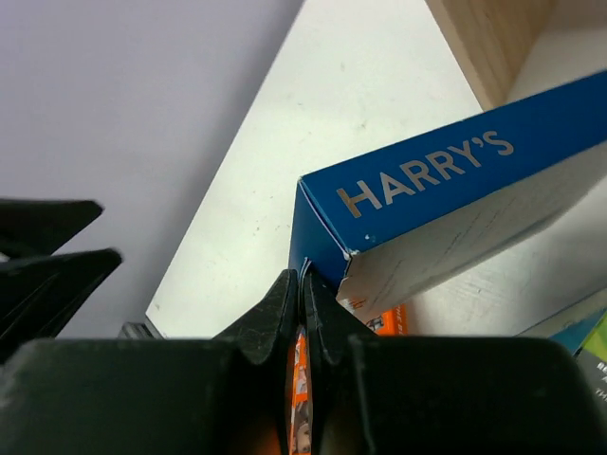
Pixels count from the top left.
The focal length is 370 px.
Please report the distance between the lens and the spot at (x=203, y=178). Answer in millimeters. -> 723 millimeters.
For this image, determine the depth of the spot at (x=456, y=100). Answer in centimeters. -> It's 40.7 centimeters away.
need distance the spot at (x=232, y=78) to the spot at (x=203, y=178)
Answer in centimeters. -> Around 19.9 centimeters.
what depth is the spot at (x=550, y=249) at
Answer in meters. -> The spot at (x=550, y=249) sits about 0.300 meters away.
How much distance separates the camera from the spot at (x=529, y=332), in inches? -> Somewhere near 11.4 inches.
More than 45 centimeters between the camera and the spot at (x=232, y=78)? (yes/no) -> yes
